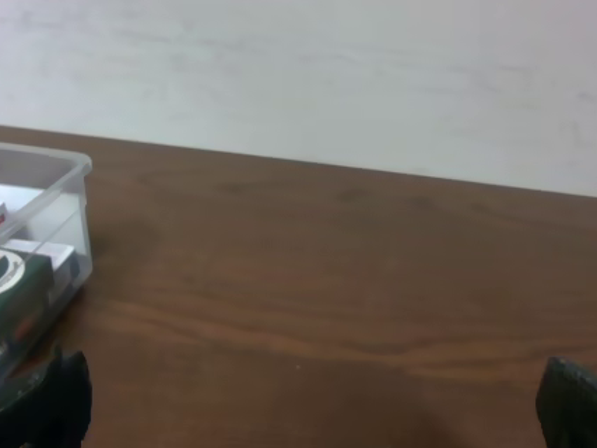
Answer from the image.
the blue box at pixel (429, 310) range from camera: Not visible
range to the container at pixel (66, 185): 331 mm
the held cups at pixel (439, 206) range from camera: Can't see any held cups
